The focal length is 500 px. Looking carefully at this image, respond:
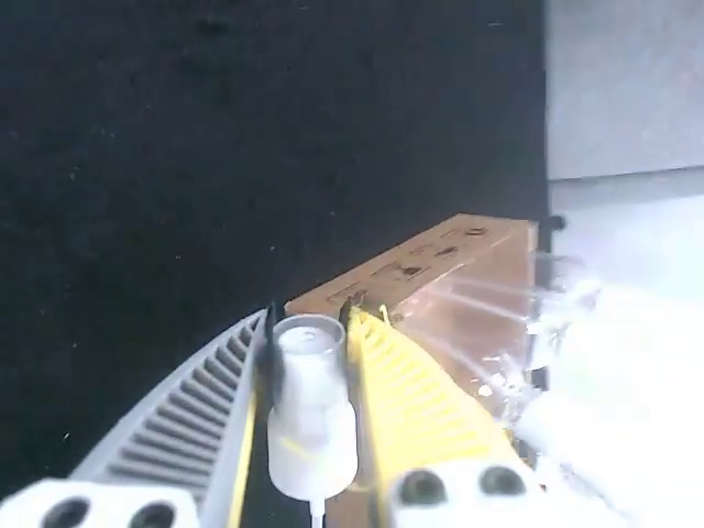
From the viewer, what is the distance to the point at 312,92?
9.07 inches

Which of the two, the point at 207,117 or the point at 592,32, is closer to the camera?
the point at 207,117

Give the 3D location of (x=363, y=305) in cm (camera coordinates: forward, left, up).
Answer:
(21.8, -1.0, -2.1)

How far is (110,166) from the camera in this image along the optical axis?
0.175m

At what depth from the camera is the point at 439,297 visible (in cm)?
23.8

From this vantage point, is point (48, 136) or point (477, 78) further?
point (477, 78)

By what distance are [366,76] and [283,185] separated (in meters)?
0.074

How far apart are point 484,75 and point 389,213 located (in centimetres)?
12.2

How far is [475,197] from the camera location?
0.338m

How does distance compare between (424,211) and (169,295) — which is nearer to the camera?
(169,295)

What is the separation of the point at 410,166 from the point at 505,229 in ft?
0.208

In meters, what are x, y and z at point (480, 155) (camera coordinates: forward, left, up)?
(0.334, -0.093, 0.068)

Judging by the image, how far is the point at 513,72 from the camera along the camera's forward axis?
1.139ft

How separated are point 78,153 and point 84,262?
0.037m

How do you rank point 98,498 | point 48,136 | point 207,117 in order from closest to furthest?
point 98,498 < point 48,136 < point 207,117

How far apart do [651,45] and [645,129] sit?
83 mm

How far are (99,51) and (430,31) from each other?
18.2cm

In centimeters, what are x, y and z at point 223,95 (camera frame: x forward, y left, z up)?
(20.0, 4.6, 6.5)

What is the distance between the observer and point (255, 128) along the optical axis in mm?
212

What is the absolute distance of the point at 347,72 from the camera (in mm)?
242

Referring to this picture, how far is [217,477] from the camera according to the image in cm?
7.9

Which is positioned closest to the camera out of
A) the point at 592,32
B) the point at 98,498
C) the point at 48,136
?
the point at 98,498

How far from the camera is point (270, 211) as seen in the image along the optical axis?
224 millimetres
